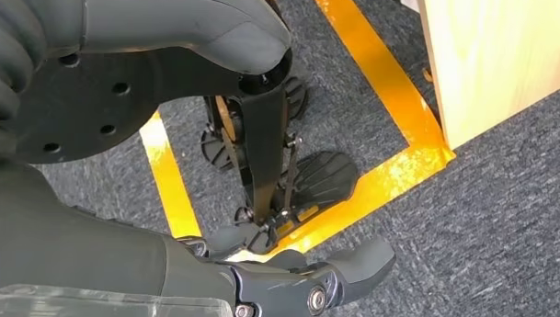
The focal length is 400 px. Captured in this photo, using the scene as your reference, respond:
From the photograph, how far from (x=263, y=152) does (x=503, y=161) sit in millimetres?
471

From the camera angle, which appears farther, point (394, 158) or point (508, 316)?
point (394, 158)

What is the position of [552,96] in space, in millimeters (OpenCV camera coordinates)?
(506, -114, 720)

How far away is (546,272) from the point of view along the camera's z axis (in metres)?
0.646

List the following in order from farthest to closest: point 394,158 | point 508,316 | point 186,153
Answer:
point 186,153 > point 394,158 > point 508,316

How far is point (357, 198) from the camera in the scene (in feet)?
2.686

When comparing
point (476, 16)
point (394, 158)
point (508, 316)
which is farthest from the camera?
point (394, 158)

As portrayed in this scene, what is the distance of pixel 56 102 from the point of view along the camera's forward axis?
0.765 feet

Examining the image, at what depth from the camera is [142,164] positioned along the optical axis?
1110 millimetres

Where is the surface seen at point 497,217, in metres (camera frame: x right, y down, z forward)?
(0.389, 0.105, 0.700)

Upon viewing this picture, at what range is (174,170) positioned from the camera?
1.055m

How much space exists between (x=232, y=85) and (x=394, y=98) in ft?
1.801

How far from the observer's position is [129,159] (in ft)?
3.722

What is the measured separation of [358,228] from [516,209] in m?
0.286

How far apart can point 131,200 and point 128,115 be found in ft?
2.882

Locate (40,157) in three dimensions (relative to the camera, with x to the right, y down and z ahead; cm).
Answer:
(-16.1, -0.1, 26.7)

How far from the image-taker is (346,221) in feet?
2.668

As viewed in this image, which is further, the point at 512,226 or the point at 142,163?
the point at 142,163

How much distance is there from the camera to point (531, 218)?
0.677 meters

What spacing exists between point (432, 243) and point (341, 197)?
0.194 metres

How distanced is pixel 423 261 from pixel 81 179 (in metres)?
0.987

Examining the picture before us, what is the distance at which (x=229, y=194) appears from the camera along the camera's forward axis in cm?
96.4

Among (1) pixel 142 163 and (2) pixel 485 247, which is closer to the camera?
(2) pixel 485 247
